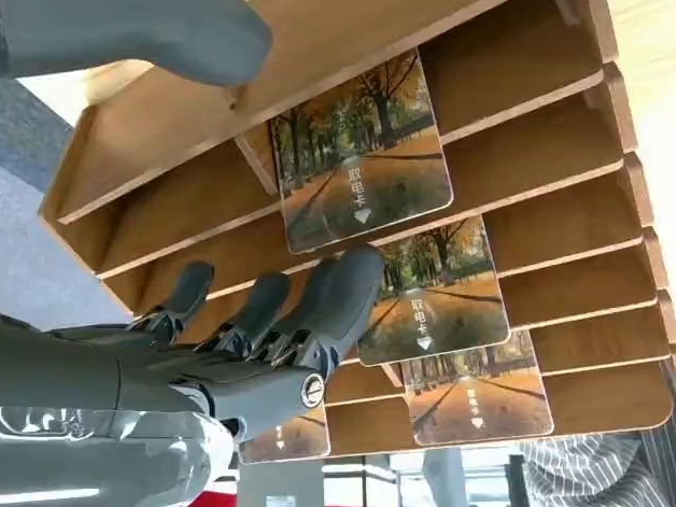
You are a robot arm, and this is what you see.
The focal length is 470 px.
1. How far back from the lens is the point at (481, 390)? Give it in inches.
roughly 7.5 inches
2. From this vantage point, how far off is the point at (539, 426)? Give it in inches.
roughly 7.2 inches
3. What's the range from the camera to the point at (376, 53)? Give it in inches.
roughly 4.7 inches
4. The point at (519, 424) vs the point at (481, 266), which is nearer the lens?
the point at (481, 266)
5. At what distance from the camera does the point at (504, 413) appear? Give it in inches.
roughly 7.4 inches
6. What's the depth to the point at (379, 321)? Give it in inches.
roughly 6.6 inches
